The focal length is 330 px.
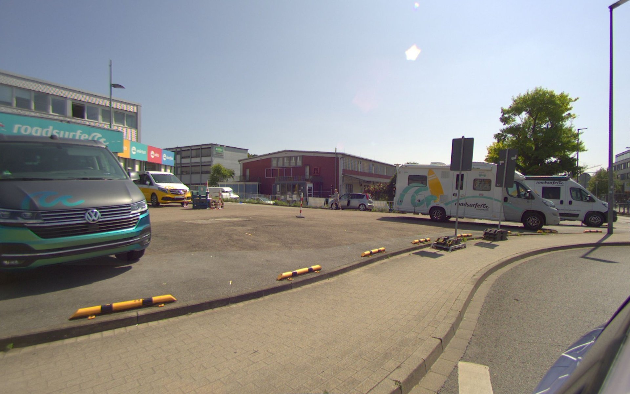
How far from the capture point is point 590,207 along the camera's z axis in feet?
55.9

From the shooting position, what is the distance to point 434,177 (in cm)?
1556

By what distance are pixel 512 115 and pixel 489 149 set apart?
5993mm

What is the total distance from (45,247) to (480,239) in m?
10.8

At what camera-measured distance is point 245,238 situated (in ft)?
24.5

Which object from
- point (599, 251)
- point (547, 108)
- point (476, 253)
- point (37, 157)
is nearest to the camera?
point (37, 157)

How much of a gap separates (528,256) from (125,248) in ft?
30.1

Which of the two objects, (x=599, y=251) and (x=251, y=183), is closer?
(x=599, y=251)

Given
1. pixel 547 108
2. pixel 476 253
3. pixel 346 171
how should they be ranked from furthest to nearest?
pixel 346 171, pixel 547 108, pixel 476 253

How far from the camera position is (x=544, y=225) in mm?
13346

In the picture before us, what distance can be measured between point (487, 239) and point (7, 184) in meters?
11.5

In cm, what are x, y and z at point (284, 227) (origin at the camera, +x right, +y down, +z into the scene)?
(-75, 93, 915)

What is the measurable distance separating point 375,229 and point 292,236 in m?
3.79

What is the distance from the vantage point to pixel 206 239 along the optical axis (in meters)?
6.98

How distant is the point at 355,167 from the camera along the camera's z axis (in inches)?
2125

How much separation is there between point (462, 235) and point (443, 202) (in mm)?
5186

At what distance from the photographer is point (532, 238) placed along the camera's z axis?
11.1 m

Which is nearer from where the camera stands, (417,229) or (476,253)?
(476,253)

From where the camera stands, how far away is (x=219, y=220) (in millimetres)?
9605

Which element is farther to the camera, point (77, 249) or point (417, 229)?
point (417, 229)

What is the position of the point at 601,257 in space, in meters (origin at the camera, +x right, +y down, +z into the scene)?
(7.44, 1.60, 8.34)

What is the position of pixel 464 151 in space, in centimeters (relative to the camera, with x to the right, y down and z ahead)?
(453, -119, 963)

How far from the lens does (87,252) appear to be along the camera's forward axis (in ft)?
13.7
